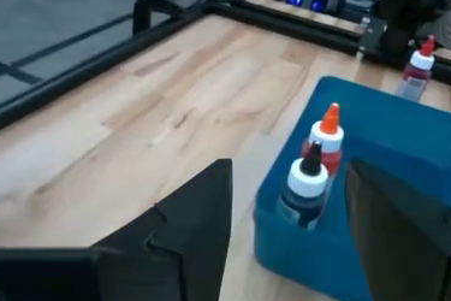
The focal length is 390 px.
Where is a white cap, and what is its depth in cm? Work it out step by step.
Pixel: (308, 186)
Endpoints: (288, 174), (326, 184)
Apparent size = √((326 − 288)² + (184 − 174)²) = 39 px
Real size ≈ 2.7 cm
Distance from the camera = focal length × real size / apparent size = 390 × 2.7 / 39 = 27.0 cm
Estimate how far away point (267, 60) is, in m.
0.66
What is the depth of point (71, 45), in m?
2.52
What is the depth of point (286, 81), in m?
0.61
